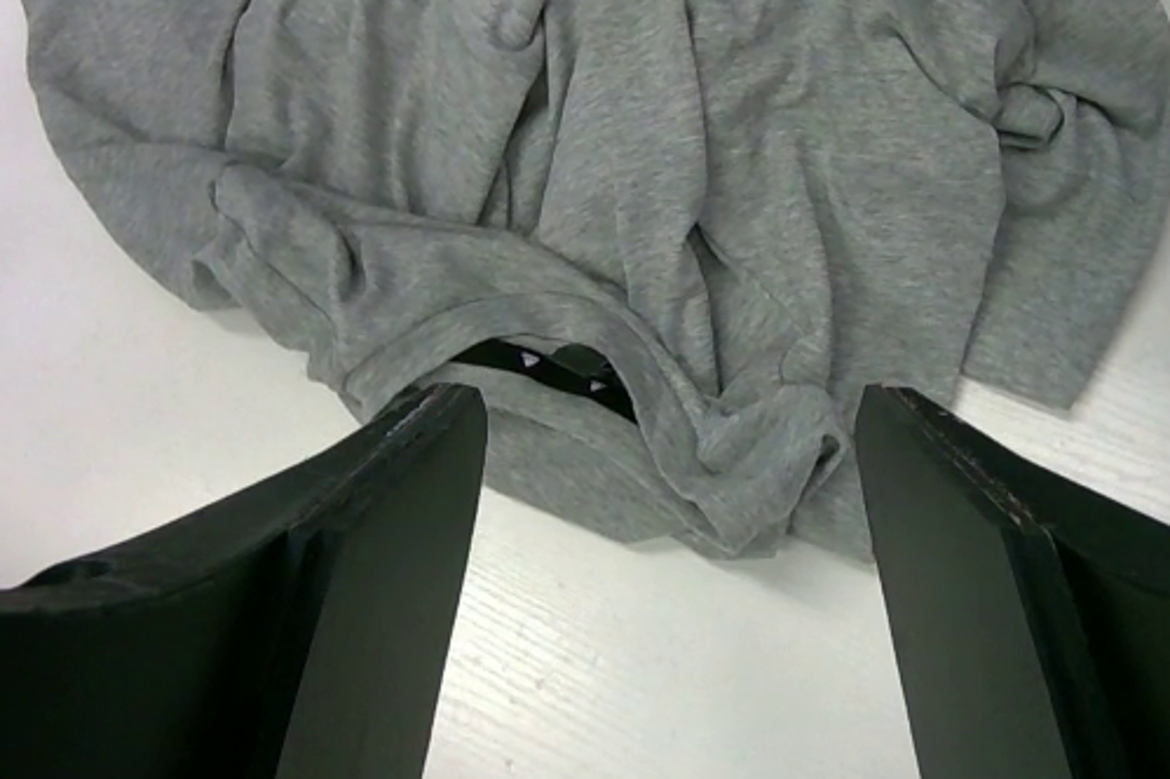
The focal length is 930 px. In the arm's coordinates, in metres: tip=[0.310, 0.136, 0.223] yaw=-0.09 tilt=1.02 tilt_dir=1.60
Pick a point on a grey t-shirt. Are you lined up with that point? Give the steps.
Grey t-shirt: pixel (730, 57)
Where the gripper would land if lowered straight down: (780, 414)
Error right in the picture ≈ -0.015 m
Error up in the picture ≈ 0.133 m
Picture right, in the arm's axes = (cos(yaw), sin(yaw)) = (cos(-0.09), sin(-0.09)) = (0.996, -0.090)
Picture up, in the arm's axes = (-sin(yaw), cos(yaw)) = (0.090, 0.996)
Move = error right × picture right + error up × picture up = -0.015 × (0.996, -0.090) + 0.133 × (0.090, 0.996) = (-0.003, 0.134) m
Goal = tip + move = (0.310, 0.136) + (-0.003, 0.134) = (0.307, 0.270) m
Distance to move = √((-0.003)² + 0.134²) = 0.134 m
Lined up (within 0.02 m)? 0.134 ≥ 0.02, so no
